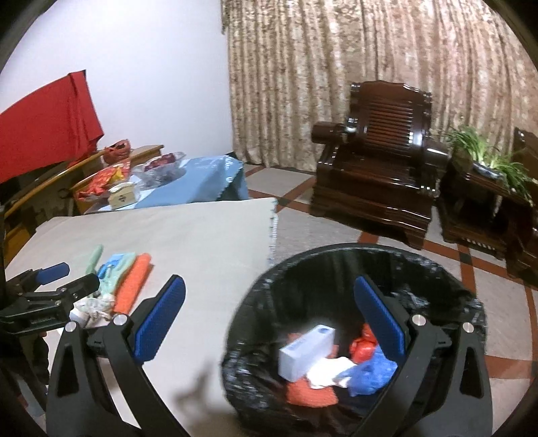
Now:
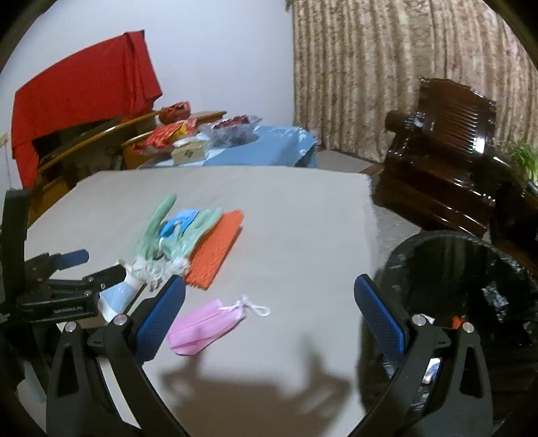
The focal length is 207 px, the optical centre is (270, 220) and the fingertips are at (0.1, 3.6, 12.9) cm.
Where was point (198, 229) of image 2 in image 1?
[119, 271]
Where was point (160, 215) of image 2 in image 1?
[93, 262]
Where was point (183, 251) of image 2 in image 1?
[109, 289]
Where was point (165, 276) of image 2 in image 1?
[99, 309]
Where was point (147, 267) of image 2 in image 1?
[88, 303]
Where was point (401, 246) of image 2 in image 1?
[273, 269]
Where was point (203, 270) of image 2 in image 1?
[123, 303]
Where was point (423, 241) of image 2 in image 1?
[301, 260]
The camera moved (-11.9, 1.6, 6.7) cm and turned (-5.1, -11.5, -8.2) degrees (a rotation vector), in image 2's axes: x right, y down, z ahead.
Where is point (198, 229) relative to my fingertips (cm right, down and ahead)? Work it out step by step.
Match in image 1: (119, 271)
Lens distortion: too large to triangulate
Depth by eye: about 27.9 cm
Right of the camera: about -10.1 cm
Down from the camera: about 1.2 cm
From the fingertips = (right, down, depth) - fingertips = (-10.1, 1.2, 27.9) - (0.1, 3.6, 12.9) = (-10.2, -2.4, 15.0) cm
Would closing now pinch that exact spot? no
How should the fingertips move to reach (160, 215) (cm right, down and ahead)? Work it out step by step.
Match in image 1: (93, 262)
Lens distortion: too large to triangulate
Depth by eye: about 28.1 cm
Right of the camera: about -16.6 cm
Down from the camera: about -0.8 cm
From the fingertips = (right, down, depth) - fingertips = (-16.6, -0.8, 28.1) - (0.1, 3.6, 12.9) = (-16.7, -4.4, 15.2) cm
Would closing now pinch that exact spot? no
